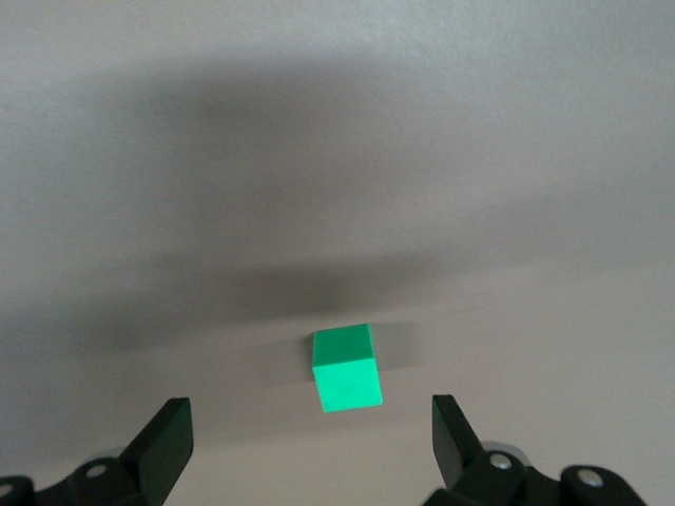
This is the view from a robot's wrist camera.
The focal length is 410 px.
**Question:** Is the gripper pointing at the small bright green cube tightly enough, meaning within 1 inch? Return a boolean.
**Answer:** True

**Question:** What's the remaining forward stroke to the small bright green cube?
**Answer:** 2.6 inches.

